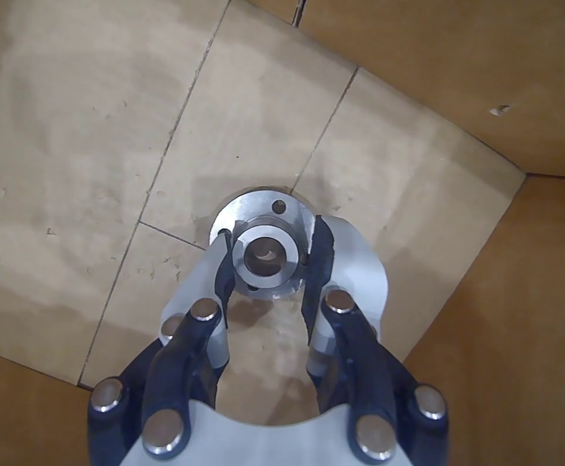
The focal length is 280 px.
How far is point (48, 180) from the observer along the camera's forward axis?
1.299 ft

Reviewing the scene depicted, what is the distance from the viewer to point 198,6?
1.205 ft

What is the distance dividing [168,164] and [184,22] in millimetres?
191

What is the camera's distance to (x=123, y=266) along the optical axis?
0.442 m

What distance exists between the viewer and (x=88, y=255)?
0.429m

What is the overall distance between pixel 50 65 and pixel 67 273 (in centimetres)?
30.2

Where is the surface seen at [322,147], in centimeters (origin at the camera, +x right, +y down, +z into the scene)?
(5.8, -12.7, 42.0)

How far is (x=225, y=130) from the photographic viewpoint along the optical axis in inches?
15.82

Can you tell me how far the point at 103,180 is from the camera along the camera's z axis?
406 millimetres

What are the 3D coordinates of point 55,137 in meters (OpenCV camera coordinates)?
(-0.324, -0.136, 0.384)

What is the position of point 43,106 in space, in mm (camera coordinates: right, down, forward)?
(-335, -178, 372)

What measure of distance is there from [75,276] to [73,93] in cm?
27.2

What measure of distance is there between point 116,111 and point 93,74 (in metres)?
0.056

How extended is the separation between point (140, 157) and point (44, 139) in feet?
0.449

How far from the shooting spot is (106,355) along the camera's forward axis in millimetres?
475

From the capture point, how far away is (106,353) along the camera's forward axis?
47.4 cm

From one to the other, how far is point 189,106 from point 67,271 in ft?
1.057

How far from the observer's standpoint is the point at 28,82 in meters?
0.362
